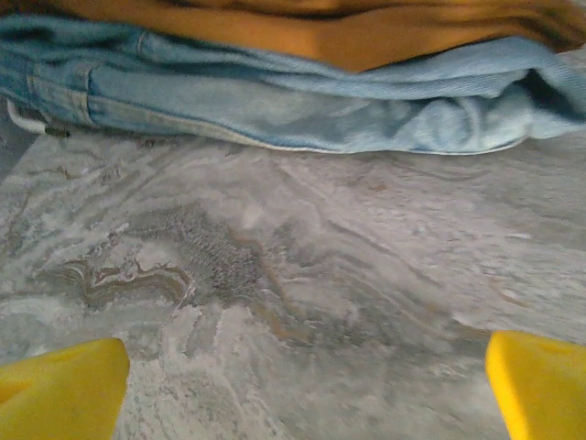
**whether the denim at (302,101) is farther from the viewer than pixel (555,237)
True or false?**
true

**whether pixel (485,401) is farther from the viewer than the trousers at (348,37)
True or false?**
false

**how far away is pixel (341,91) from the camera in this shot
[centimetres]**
about 19.5 centimetres

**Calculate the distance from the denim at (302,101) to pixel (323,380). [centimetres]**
about 14.7 centimetres

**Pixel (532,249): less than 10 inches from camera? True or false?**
true

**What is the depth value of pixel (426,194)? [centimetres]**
about 17.6 centimetres

